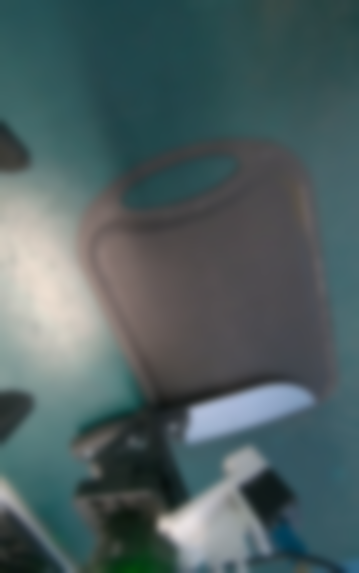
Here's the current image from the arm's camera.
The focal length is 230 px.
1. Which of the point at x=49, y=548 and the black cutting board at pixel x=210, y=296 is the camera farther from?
point at x=49, y=548
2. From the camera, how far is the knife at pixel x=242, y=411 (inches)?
10.6
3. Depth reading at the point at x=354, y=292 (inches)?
9.5
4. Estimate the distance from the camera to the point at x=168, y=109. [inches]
6.8
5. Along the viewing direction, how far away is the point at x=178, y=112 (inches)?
6.9
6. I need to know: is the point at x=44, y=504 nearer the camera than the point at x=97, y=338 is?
no
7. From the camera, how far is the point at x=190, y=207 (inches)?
7.8
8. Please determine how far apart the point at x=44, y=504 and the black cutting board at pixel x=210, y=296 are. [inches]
13.8
